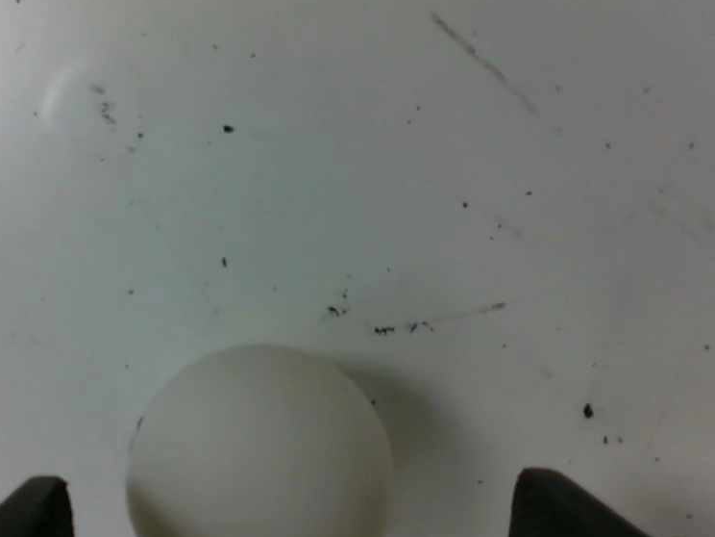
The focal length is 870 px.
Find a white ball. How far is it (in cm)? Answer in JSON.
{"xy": [259, 486], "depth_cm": 11.4}
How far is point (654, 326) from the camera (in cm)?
14.4
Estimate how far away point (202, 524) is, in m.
0.116
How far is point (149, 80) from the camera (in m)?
0.150
